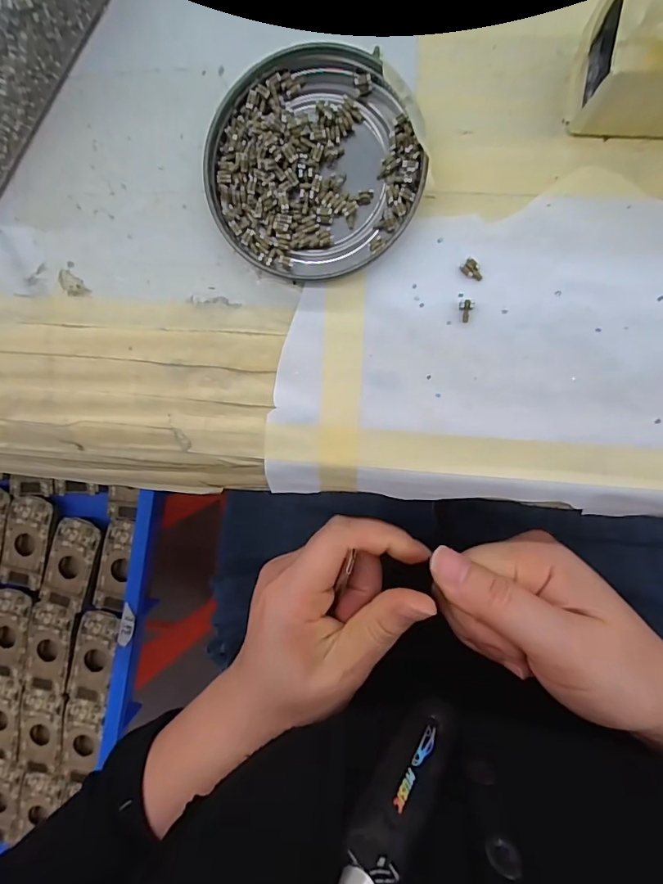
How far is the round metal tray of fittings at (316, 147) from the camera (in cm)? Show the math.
Edge pixels: (311, 42), (311, 282)
Real span ~ 8.8 cm
Span in pixels = 282 - 42 = 240 px
Focal length ~ 470 px
Distance from the camera = focal length * real span / span in pixels = 470 * 8.8 / 240 = 17.2 cm
